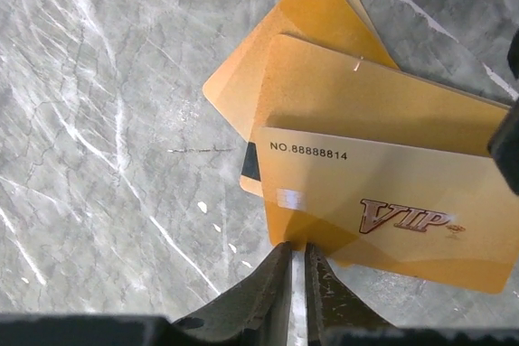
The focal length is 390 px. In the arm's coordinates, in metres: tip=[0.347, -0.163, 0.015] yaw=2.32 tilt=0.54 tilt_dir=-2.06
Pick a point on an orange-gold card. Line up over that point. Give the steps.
Orange-gold card: pixel (407, 210)
Going straight down, the gripper lands at: (301, 246)
Offset right in the picture ≈ 0.038 m
Offset up in the picture ≈ 0.022 m
Picture right, in the arm's axes = (cos(yaw), sin(yaw)) = (cos(2.32), sin(2.32)) = (-0.681, 0.732)
Picture up, in the arm's axes = (-sin(yaw), cos(yaw)) = (-0.732, -0.681)
Move = offset right * picture right + offset up * picture up = 0.038 * (-0.681, 0.732) + 0.022 * (-0.732, -0.681) = (-0.042, 0.013) m
Target = tip + move = (0.347, -0.163) + (-0.042, 0.013) = (0.305, -0.150) m
Length of the move = sqrt((-0.042)^2 + 0.013^2) = 0.044 m
Lined up before the move (within 0.02 m)? 0.044 >= 0.02, so no
